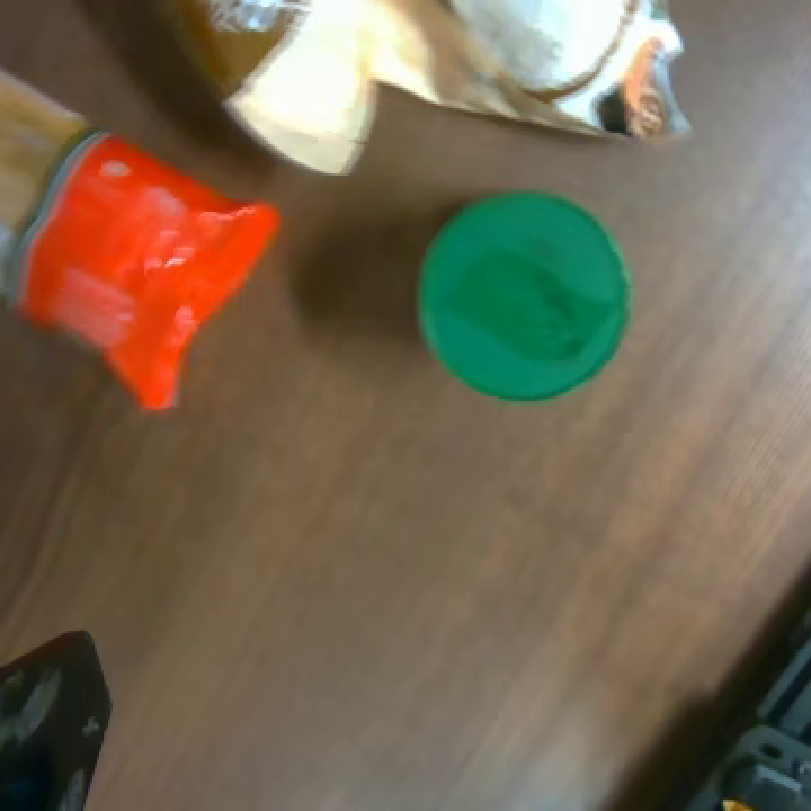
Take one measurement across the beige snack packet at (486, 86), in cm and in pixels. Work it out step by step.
Real size: about 16.5 cm
Edges: (217, 86), (667, 86)
Apparent size = 667 - 217 = 450 px
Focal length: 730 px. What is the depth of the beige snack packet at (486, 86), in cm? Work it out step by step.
Distance from the camera = focal length * real size / apparent size = 730 * 16.5 / 450 = 26.8 cm
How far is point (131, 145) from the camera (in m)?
0.30
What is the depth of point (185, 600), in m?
0.35
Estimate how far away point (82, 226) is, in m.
0.27
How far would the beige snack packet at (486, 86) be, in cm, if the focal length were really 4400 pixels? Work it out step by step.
Distance from the camera = focal length * real size / apparent size = 4400 * 16.5 / 450 = 161.3 cm
